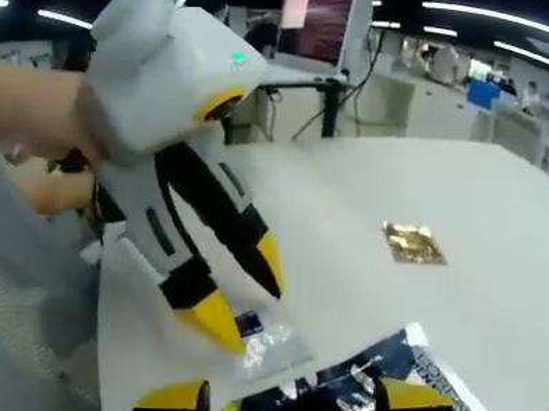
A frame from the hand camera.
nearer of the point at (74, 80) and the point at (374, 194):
The point at (74, 80).
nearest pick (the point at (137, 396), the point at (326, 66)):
The point at (137, 396).
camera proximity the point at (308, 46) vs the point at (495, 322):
The point at (495, 322).
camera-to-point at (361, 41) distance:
50cm.
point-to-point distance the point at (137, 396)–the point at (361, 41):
62cm.
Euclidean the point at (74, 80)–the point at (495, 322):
37cm.
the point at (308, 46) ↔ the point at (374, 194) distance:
41cm.
